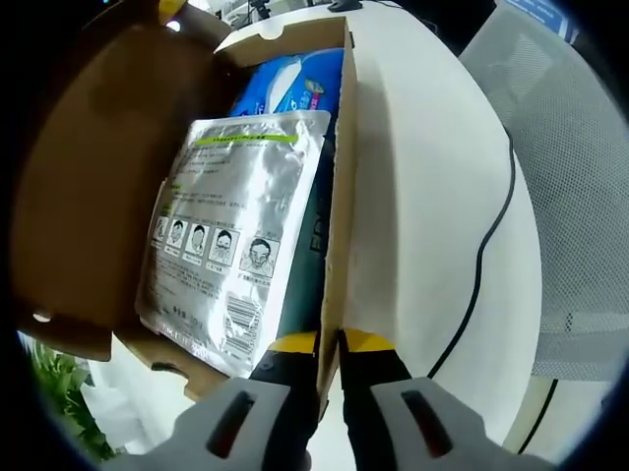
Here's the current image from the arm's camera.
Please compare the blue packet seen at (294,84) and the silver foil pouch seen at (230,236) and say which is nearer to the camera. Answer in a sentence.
The closer one is the silver foil pouch.

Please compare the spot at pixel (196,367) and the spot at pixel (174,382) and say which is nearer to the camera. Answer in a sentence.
The closer one is the spot at pixel (196,367).

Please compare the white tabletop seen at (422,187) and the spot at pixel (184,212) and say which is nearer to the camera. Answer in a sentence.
The closer one is the spot at pixel (184,212).

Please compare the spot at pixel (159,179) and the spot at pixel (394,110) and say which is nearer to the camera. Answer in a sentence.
The closer one is the spot at pixel (159,179).

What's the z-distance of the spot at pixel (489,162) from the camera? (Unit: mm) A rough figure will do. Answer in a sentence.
The depth is 129 mm.

